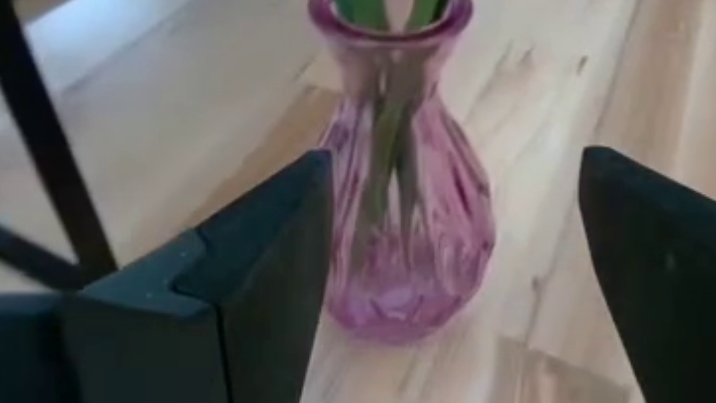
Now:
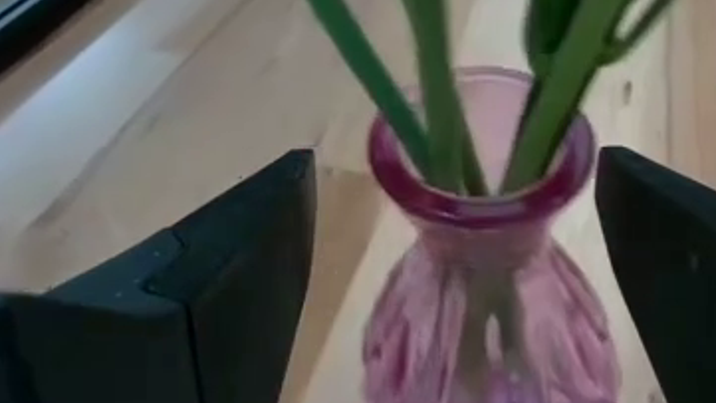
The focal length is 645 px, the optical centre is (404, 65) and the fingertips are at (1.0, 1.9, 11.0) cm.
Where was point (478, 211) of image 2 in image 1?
[382, 35]
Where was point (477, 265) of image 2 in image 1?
[384, 94]
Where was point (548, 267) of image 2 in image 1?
[439, 110]
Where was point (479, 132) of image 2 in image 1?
out of view
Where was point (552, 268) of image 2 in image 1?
[443, 114]
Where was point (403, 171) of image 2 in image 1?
[332, 15]
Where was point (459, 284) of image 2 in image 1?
[369, 109]
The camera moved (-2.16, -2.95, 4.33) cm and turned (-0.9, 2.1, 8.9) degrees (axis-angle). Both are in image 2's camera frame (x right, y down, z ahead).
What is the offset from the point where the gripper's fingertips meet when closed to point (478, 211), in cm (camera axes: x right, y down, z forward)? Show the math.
Same point in image 1: (382, 35)
Lens distortion: small
Corrected for the turn = (382, 35) rotated by (0.9, -2.1, -8.9) degrees = (353, 30)
Parallax in y = 30 - 211 = -181 px
Pixels from centre = 30 - 65 = -35 px
Depth = (focal length * move down - pixels from centre * move ahead) / parallax = (645 * (-2.95) - (-35) * 4.33) / (-181) = (-1902.75 - (-151.55)) / (-181) = -1751.2 / (-181) = 9.7 cm
Right of the camera = (x - centre x) * depth / focal length = (478 - 404) * 9.7 / 645 = 1.1 cm
Down from the camera = (y - centre y) * depth / focal length = (211 - 65) * 9.7 / 645 = 2.2 cm
Offset = (right, down, depth) - fingertips = (1.1, 2.2, 9.7) - (1.0, 1.9, 11.0) = (0.1, 0.3, -1.3) cm
Would the fingertips close on that exact spot? yes
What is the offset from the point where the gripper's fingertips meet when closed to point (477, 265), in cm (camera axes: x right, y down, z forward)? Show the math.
Same point in image 1: (384, 94)
Lens distortion: small
Corrected for the turn = (384, 94) rotated by (0.9, -2.1, -8.9) degrees = (364, 89)
Parallax in y = 89 - 265 = -176 px
Pixels from centre = 89 - 65 = 24 px
Depth = (focal length * move down - pixels from centre * move ahead) / parallax = (645 * (-2.95) - 24 * 4.33) / (-176) = (-1902.75 - 103.92) / (-176) = -2006.67 / (-176) = 11.4 cm
Right of the camera = (x - centre x) * depth / focal length = (477 - 404) * 11.4 / 645 = 1.3 cm
Down from the camera = (y - centre y) * depth / focal length = (265 - 65) * 11.4 / 645 = 3.5 cm
Offset = (right, down, depth) - fingertips = (1.3, 3.5, 11.4) - (1.0, 1.9, 11.0) = (0.3, 1.6, 0.4) cm
Would the fingertips close on that exact spot? maybe
